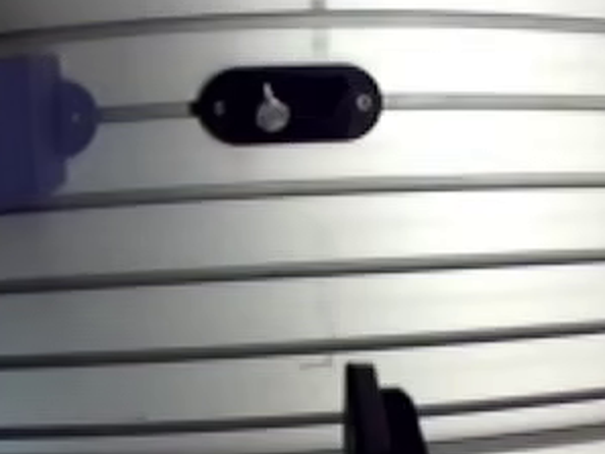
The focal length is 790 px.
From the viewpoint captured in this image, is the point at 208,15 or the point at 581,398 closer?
the point at 208,15

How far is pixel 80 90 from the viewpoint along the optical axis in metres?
0.437

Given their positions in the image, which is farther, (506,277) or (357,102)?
(506,277)

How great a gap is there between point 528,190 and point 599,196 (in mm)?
52

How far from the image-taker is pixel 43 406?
478 mm

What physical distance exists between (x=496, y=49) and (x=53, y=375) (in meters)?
0.343

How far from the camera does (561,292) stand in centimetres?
49.6

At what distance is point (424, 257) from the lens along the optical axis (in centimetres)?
48.5

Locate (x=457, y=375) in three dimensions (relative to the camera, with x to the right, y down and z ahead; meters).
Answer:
(0.101, 0.096, 0.498)

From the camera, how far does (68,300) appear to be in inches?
18.38

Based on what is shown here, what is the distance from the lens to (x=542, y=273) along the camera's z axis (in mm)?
492

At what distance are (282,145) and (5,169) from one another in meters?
0.162

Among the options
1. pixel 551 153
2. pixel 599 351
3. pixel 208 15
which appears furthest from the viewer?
pixel 599 351

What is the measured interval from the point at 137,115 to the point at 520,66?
23.4cm

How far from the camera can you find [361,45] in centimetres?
45.3

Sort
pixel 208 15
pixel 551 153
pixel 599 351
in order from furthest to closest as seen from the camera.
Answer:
pixel 599 351
pixel 551 153
pixel 208 15

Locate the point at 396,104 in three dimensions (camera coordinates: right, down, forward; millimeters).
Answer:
(56, -74, 467)

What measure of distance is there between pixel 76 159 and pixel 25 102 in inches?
3.16

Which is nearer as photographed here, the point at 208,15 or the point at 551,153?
the point at 208,15

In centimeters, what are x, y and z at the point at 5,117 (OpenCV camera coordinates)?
(-15.0, -5.8, 37.4)

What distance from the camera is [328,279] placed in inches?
18.88

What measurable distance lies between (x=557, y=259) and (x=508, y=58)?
13.6 cm

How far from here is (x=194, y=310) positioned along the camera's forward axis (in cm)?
47.5
